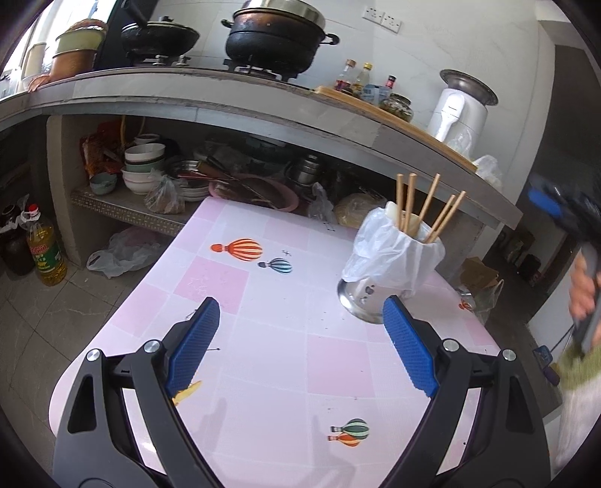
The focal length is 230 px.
Which object, the surface at <308, 198> or the surface at <243, 286>, has more distance to the camera?
the surface at <308, 198>

Which object, the surface at <357, 279> or the surface at <334, 371>, has more distance to the camera?
the surface at <357, 279>

Which object, the surface at <434, 101> or the surface at <329, 270>, has more distance to the camera?
the surface at <434, 101>

Compute the norm of the vector from the surface at <329, 270> to the surface at <434, 101>.
38.2 inches

How far is the surface at <344, 163> from me, looking through this camera?
36.3 inches

How far is the surface at <357, 279> from the surface at <344, 163>?
27.4 inches

